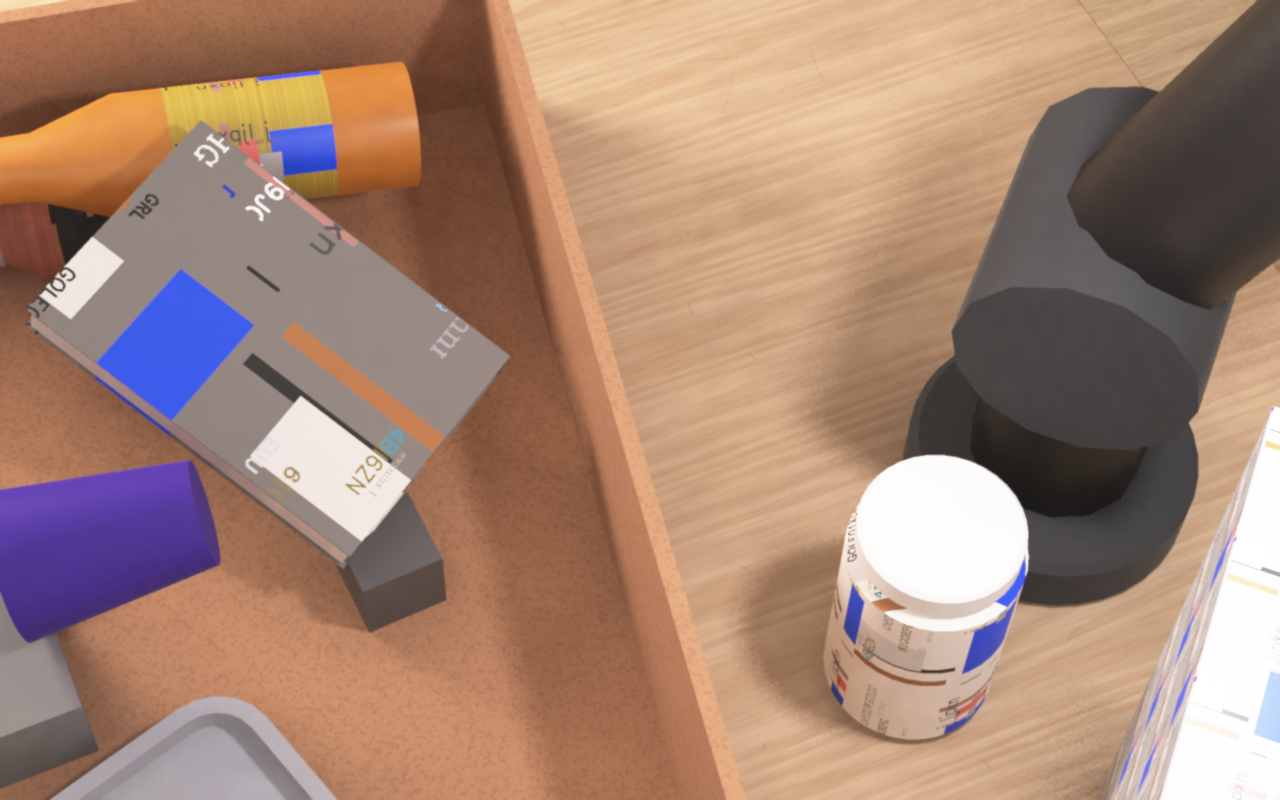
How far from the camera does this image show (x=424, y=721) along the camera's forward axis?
103.7 centimetres

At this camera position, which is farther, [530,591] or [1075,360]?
[530,591]

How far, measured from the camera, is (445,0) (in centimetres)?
116.2

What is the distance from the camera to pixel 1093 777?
103.3 cm

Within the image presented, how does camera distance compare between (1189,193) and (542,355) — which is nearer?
(1189,193)

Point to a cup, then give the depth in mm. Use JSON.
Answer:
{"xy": [100, 543], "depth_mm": 963}

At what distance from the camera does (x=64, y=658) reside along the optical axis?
1.003 m

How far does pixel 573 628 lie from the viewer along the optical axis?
106.4 cm

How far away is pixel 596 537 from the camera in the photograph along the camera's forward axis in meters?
1.090

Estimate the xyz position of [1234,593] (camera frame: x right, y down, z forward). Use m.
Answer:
(0.190, 0.062, 0.751)

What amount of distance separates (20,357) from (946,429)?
0.445m

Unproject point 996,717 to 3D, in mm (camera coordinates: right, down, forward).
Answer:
(159, 141, 1047)

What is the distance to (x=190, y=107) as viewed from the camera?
3.577ft

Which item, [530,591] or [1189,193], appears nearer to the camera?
[1189,193]

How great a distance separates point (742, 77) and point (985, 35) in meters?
0.136

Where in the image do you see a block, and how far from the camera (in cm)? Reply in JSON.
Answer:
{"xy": [395, 569], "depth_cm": 103.5}

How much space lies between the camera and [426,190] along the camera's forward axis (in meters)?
1.200

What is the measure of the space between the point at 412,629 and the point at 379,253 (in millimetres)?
213

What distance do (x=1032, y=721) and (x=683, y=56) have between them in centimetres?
41.7
